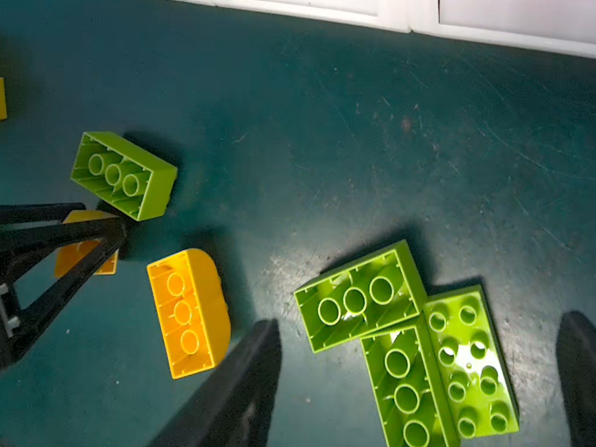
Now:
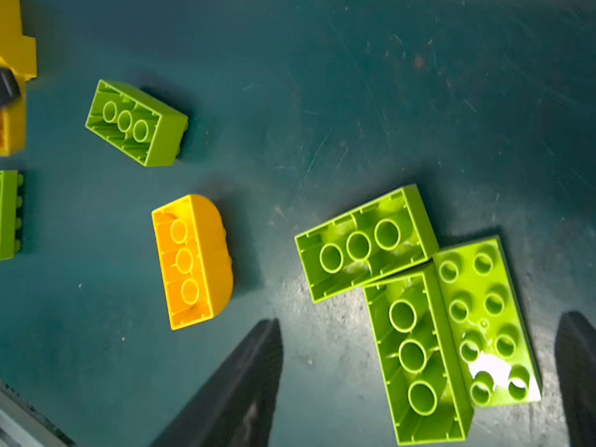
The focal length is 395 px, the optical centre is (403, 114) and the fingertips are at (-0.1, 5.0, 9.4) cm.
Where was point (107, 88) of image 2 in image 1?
[92, 141]
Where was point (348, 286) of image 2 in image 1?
[346, 338]
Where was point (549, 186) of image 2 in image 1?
[524, 241]
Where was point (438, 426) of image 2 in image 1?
out of view
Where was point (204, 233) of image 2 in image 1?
[202, 286]
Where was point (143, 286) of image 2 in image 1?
[136, 331]
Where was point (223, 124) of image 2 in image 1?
[213, 175]
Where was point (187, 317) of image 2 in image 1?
[187, 367]
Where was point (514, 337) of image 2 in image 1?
[495, 378]
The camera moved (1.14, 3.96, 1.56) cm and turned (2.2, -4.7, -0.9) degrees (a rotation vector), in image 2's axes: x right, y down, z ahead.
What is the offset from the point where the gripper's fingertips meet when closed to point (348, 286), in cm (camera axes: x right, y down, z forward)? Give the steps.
In image 1: (346, 338)
Lens distortion: small, but non-square pixels can throw off triangulation
Estimated depth ≈ 18.6 cm
Right of the camera ≈ -2.6 cm
Down from the camera ≈ 7.6 cm
From the fingertips = (right, down, depth) − fingertips = (-2.6, 7.6, 18.6) − (-0.1, 5.0, 9.4) = (-2.5, 2.6, 9.2) cm
If I closed now, would that point be between the fingertips? no
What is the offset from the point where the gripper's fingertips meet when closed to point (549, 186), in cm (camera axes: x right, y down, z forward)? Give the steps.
In image 1: (524, 241)
Lens distortion: small
Corrected for the turn = (524, 241) rotated by (-2.2, 4.7, 0.9) degrees = (560, 264)
Disparity in y = 264 − 186 = 78 px
Pixels from centre = 264 − 114 = 150 px
Depth = (focal length × move down − pixels from centre × move ahead) ÷ disparity = (395 × 3.96 − 150 × 1.56) ÷ 78 = (1564.2 − 234) ÷ 78 = 1330.2 ÷ 78 = 17.1 cm
Right of the camera ≈ 6.4 cm
Down from the camera ≈ 2.9 cm
From the fingertips = (right, down, depth) − fingertips = (6.4, 2.9, 17.1) − (-0.1, 5.0, 9.4) = (6.5, -2.1, 7.7) cm
If I closed now, would that point be between the fingertips? no
